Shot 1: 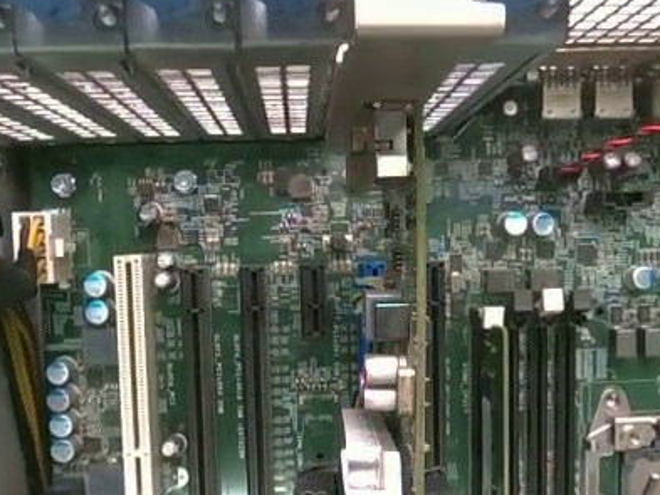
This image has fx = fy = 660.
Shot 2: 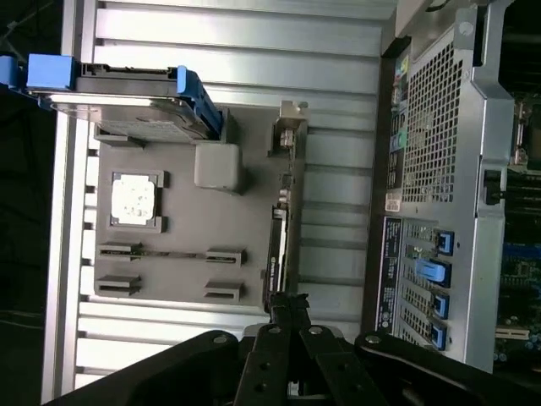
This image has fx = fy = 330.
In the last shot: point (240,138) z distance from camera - 35.1 cm
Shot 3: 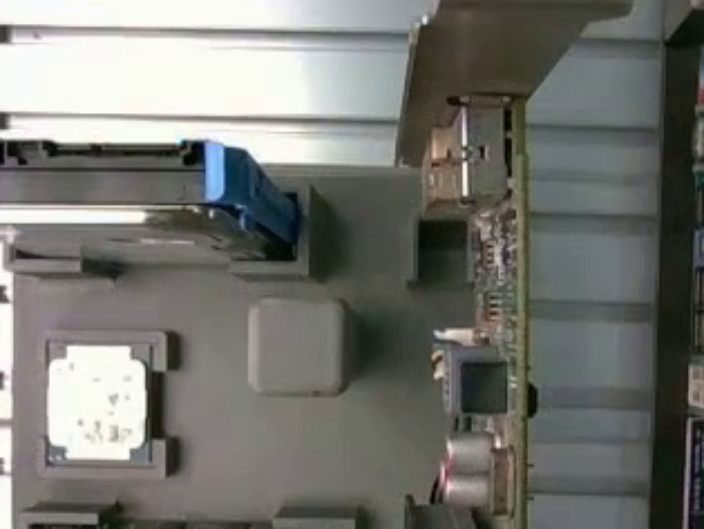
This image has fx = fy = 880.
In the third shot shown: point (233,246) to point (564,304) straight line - 15.9 cm
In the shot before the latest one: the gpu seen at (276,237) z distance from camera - 27.5 cm
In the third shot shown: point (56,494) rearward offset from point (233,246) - 8.2 cm
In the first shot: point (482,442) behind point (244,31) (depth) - 10.8 cm
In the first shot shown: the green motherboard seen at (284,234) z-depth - 23.3 cm
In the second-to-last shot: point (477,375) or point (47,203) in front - Point (477,375)
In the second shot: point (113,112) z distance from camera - 22.8 cm
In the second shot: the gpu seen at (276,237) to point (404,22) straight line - 21.0 cm
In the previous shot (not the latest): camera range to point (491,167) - 18.6 cm
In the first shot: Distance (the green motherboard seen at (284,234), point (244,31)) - 11.4 cm
